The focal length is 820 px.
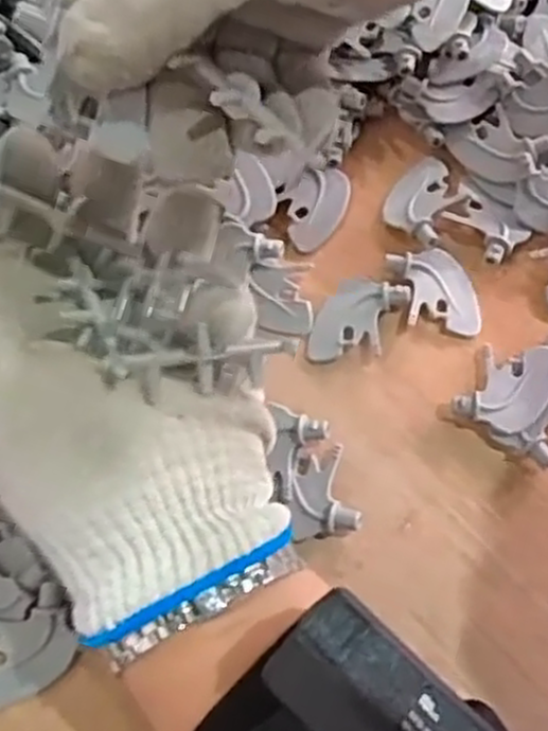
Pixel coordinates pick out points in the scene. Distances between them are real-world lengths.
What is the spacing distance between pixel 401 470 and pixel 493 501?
0.125ft

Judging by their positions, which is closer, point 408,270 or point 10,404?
point 10,404

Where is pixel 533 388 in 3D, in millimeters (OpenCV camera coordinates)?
(107, 9, 328)

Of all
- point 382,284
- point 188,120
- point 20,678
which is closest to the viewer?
point 188,120

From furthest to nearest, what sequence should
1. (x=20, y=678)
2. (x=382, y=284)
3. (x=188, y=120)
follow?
(x=382, y=284), (x=20, y=678), (x=188, y=120)

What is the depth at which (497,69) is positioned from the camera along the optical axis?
0.379 meters

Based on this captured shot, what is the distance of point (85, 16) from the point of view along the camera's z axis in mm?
225

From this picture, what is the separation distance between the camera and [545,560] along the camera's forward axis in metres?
0.311

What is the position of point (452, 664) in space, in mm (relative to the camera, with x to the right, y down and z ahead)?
(66, 109, 301)

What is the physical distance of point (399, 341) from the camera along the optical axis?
34.8cm

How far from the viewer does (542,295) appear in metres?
0.348

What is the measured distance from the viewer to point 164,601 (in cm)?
24.6

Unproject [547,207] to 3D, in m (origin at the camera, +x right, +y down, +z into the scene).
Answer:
(0.123, -0.071, 0.355)

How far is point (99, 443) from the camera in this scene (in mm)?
251

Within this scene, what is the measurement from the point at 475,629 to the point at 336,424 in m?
0.095

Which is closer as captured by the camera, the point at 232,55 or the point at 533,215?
the point at 232,55

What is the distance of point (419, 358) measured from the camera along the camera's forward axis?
34.5 centimetres

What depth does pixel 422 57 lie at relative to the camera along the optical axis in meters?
0.373

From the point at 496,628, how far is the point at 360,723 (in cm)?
11.5

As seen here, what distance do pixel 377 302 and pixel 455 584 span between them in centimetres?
11.9

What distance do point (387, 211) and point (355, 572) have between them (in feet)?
0.521

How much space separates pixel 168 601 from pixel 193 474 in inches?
1.53

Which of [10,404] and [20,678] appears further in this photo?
[20,678]
